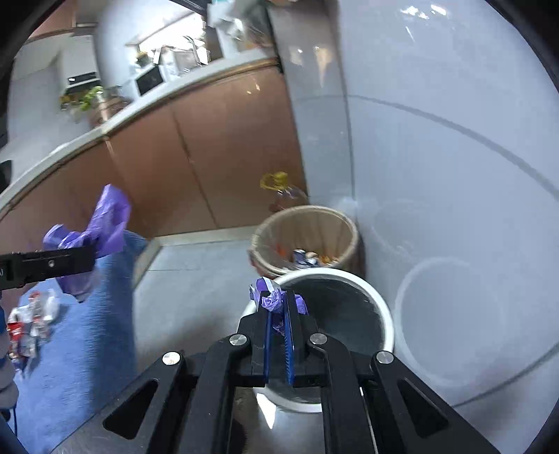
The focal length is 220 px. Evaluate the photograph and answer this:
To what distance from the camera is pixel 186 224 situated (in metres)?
1.024

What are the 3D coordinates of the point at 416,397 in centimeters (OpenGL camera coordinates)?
(4.4, -4.9, -4.3)

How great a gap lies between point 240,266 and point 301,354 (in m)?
0.864

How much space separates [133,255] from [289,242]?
0.466m

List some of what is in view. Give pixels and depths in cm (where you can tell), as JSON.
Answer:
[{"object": "microwave", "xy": [149, 79], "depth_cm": 93.3}, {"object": "grey tiled floor", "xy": [196, 279], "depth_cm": 90.7}, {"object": "blue mat", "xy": [77, 349]}, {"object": "potted plant", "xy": [84, 98]}]

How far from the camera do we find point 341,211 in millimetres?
616

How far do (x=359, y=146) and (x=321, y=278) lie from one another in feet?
1.010

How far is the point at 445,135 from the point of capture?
0.347 ft

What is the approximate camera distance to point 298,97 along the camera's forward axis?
455 millimetres

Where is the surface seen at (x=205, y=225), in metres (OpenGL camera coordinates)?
(-0.347, 0.083, -1.014)

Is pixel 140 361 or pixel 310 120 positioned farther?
pixel 140 361

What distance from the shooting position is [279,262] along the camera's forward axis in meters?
0.501

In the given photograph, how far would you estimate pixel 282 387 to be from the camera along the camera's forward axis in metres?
0.278

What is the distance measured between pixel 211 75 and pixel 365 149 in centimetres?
58.5

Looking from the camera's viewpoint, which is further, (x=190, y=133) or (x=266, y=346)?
(x=190, y=133)

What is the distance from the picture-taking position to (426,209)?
170 millimetres

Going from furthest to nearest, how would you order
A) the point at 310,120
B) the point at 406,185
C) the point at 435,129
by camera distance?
the point at 310,120 → the point at 406,185 → the point at 435,129

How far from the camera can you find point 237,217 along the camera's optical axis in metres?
0.958
